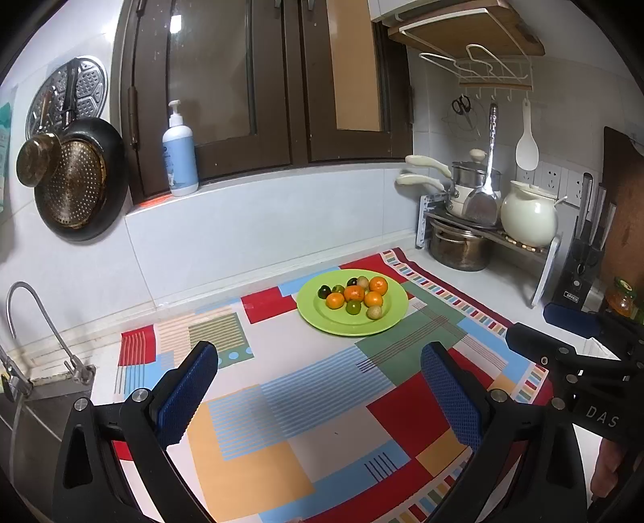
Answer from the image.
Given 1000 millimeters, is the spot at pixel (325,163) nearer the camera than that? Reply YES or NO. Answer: YES
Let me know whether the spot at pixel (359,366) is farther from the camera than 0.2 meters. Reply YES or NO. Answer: YES
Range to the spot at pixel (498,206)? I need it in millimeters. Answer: Its depth is about 466 millimeters.
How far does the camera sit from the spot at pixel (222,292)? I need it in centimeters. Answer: Depth: 48.7 centimeters.
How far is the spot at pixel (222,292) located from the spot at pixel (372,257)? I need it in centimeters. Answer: Estimated: 37.9 centimeters.
